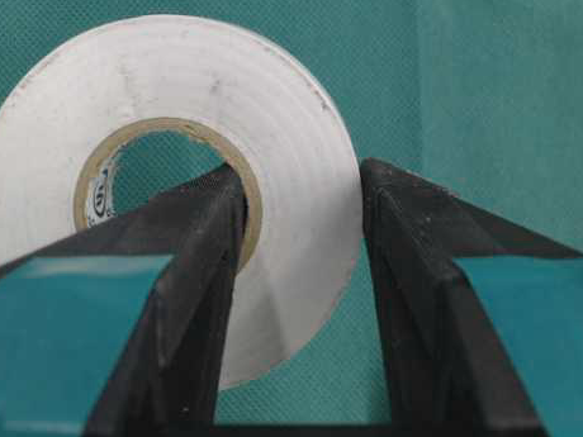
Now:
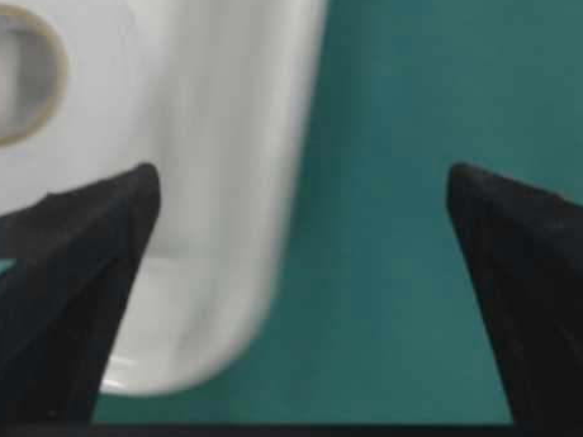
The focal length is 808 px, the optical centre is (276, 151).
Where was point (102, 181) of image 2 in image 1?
on the gripper
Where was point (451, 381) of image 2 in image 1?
out of view
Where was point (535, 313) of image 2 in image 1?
on the gripper
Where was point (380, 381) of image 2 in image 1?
out of view
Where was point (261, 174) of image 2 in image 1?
out of view
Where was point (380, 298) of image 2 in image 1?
out of view
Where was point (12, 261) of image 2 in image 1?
on the gripper
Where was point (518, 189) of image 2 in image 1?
on the gripper
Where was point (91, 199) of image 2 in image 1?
on the gripper
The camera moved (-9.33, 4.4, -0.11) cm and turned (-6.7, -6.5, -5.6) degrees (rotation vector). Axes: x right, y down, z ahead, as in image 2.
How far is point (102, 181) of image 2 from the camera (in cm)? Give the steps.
In image 1: it moves with the camera, so can't triangulate
Depth ≈ 15.1 cm
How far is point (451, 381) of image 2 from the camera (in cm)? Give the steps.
In image 1: out of view, so can't triangulate
Depth ≈ 22.4 cm
